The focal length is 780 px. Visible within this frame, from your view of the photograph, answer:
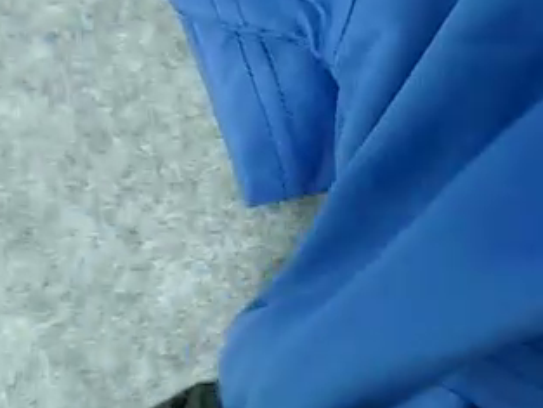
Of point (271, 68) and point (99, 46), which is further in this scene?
point (99, 46)

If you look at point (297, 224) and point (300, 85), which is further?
point (297, 224)

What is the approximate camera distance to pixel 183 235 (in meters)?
0.224

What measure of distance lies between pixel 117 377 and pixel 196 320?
0.030 meters

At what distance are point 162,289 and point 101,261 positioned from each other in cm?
2.1

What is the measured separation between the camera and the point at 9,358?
0.233m

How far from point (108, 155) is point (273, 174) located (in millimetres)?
59

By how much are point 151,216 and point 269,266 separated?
3.8 centimetres

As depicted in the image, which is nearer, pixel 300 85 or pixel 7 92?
pixel 300 85

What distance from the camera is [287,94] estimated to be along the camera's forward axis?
19.4 centimetres

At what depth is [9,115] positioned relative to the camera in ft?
0.796

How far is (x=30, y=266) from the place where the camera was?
0.235 m

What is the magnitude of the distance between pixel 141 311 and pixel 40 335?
0.109 ft

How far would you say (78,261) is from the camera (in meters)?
0.231

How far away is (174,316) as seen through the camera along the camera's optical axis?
0.727 feet

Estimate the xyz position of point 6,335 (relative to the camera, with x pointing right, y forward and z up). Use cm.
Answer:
(-8.0, 23.4, -4.0)

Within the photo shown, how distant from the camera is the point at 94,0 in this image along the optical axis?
0.786ft

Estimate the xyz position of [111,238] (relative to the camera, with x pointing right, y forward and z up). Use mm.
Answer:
(-47, 229, -10)

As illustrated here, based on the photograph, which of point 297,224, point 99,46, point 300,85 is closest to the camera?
point 300,85

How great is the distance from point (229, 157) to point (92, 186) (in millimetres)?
49

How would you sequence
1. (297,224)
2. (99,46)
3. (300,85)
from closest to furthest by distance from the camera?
(300,85) < (297,224) < (99,46)

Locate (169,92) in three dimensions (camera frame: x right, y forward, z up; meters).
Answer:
(-0.030, 0.230, 0.032)

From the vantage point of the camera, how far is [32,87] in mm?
242
